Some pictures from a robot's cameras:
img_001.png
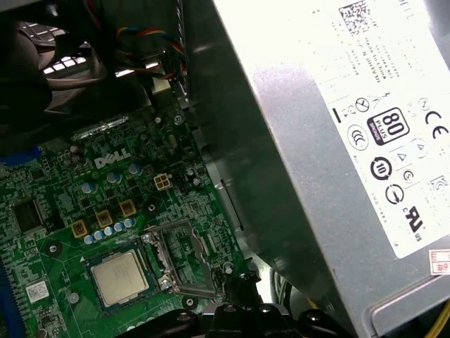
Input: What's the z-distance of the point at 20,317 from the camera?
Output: 19.1 cm
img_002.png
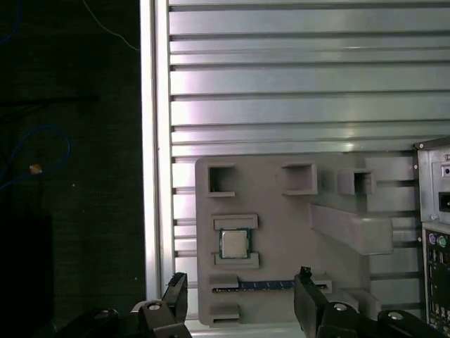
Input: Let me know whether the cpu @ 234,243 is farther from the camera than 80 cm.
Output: no
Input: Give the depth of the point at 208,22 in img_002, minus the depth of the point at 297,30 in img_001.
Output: 28.3 cm
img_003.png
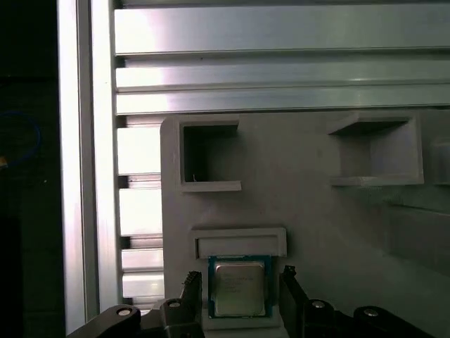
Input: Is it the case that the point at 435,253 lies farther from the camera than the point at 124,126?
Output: no
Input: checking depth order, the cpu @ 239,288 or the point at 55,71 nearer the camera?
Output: the cpu @ 239,288
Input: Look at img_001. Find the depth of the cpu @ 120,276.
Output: 19.7 cm
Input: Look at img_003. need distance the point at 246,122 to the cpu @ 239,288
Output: 10.2 cm
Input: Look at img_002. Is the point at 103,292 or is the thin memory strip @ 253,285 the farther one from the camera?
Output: the point at 103,292
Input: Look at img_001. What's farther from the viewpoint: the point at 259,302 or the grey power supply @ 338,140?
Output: the point at 259,302
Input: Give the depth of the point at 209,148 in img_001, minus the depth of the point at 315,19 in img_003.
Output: 3.6 cm
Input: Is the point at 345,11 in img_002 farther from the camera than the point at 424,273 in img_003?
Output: yes
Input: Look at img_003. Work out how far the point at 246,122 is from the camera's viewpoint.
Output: 18.1 cm
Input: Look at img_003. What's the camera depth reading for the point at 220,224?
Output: 17.8 cm
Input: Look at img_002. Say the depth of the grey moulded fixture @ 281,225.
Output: 35.2 cm
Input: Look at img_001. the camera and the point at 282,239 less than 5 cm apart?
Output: no
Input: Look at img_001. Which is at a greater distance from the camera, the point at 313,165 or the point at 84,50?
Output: the point at 84,50
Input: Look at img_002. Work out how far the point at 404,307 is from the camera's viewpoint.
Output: 35.9 cm
